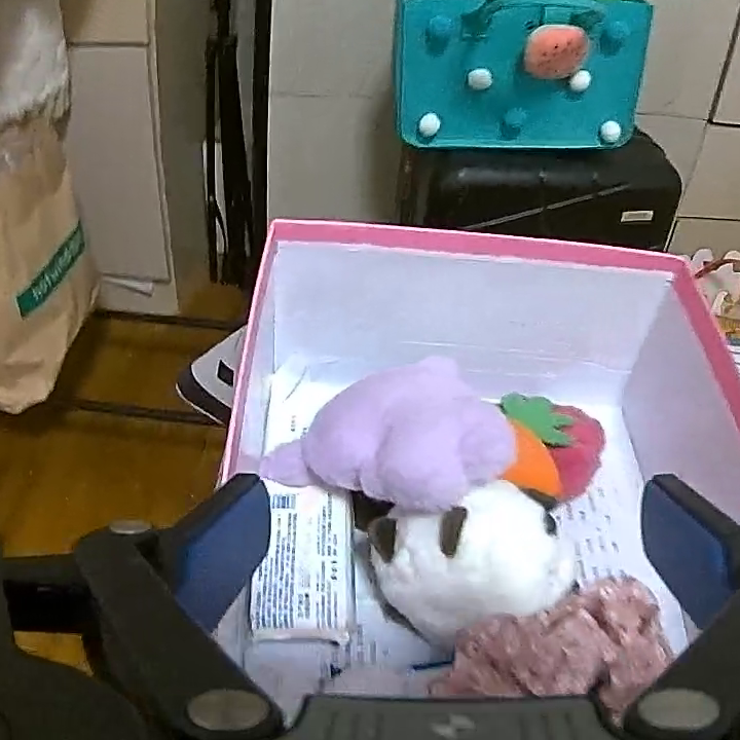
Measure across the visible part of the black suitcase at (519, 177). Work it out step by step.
Real size ~ 36.7 cm
Endpoints: (401, 166), (682, 194)
Size in the image = sqrt((682 - 401)**2 + (194 - 166)**2) = 282 px
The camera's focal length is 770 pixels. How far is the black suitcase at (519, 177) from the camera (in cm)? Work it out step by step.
Distance from the camera = focal length * real size / size in the image = 770 * 36.7 / 282 = 100.2 cm
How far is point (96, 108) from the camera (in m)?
1.089
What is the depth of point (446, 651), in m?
0.292
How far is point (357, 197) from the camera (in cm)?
114.1
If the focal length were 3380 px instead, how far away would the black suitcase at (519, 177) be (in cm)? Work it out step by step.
Distance from the camera = focal length * real size / size in the image = 3380 * 36.7 / 282 = 439.9 cm
